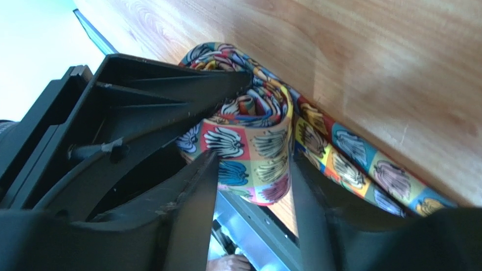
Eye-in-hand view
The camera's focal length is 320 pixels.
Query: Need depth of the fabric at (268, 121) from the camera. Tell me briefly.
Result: Depth: 0.15 metres.
